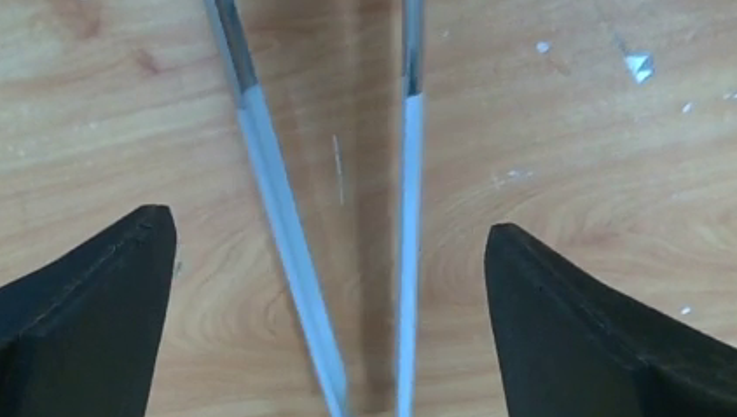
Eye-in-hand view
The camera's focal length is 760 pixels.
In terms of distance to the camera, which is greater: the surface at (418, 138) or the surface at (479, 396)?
The surface at (479, 396), I'd say.
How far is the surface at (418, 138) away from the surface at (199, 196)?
Looks like 71 mm.
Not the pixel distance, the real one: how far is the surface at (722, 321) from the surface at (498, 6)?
The distance is about 131 mm.
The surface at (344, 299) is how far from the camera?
Roughly 253 mm.
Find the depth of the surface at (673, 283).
Estimated at 251 mm.
